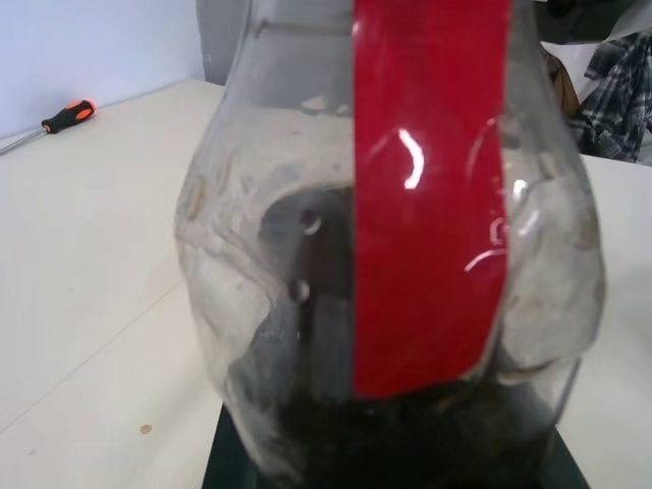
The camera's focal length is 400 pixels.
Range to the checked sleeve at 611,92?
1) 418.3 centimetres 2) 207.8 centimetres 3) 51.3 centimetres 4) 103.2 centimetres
4
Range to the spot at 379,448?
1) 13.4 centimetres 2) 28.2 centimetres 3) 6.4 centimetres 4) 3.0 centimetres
3
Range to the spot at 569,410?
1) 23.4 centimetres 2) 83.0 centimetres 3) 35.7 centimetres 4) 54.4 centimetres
1
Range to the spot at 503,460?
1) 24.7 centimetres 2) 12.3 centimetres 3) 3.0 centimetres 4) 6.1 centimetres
4
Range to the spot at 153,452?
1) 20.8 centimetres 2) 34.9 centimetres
1
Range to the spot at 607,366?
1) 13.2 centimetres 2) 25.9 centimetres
2
